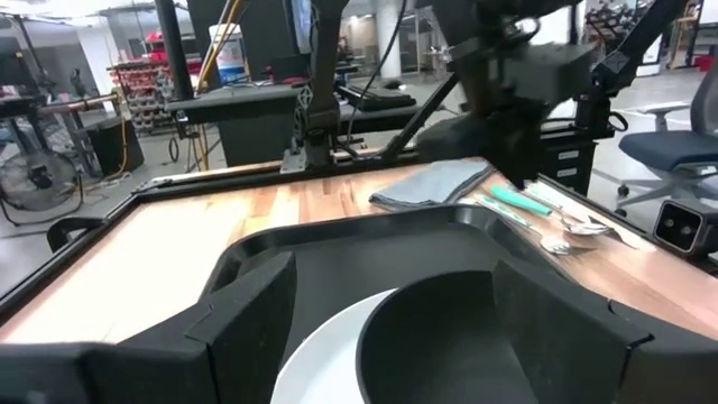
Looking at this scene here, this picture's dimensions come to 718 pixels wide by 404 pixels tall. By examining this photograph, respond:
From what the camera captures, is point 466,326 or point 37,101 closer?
point 466,326

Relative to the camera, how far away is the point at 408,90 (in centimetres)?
114.1

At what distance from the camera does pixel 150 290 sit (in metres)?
0.433

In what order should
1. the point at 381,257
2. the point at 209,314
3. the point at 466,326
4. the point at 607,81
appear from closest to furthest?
the point at 209,314 → the point at 466,326 → the point at 381,257 → the point at 607,81

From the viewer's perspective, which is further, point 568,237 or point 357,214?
point 357,214

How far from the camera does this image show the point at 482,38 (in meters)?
0.304

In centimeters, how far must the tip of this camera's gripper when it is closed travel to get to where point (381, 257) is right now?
33.5

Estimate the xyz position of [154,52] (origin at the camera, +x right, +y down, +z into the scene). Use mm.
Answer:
(-2324, -1705, 4021)

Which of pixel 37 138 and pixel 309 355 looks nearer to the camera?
pixel 309 355

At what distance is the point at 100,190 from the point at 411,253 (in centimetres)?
363.6

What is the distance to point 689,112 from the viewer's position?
6.315ft

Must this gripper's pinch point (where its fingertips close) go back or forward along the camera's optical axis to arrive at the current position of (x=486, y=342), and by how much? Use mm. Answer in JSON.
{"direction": "forward", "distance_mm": 158}

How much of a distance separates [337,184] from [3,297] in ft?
1.572

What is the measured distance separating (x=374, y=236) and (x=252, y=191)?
0.319 m

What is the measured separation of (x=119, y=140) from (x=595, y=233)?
407.0 cm

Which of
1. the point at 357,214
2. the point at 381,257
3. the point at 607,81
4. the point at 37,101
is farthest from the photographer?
the point at 37,101

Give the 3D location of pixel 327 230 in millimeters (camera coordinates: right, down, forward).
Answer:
(-48, 35, 496)

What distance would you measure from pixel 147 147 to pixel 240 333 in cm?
459.3

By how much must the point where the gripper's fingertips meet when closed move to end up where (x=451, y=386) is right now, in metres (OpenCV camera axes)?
(0.052, 0.108, 0.142)

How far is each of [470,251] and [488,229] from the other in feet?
0.193

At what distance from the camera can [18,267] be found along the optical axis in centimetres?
213.0

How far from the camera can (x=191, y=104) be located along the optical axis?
997mm

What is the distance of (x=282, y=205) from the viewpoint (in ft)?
2.047

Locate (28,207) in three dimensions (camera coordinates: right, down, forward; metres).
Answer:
(-2.741, 0.019, 2.952)

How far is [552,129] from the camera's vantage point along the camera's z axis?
0.777 m

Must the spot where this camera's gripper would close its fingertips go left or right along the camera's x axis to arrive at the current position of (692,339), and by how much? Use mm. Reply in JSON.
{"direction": "right", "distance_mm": 44}

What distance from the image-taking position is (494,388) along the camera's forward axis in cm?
25.3
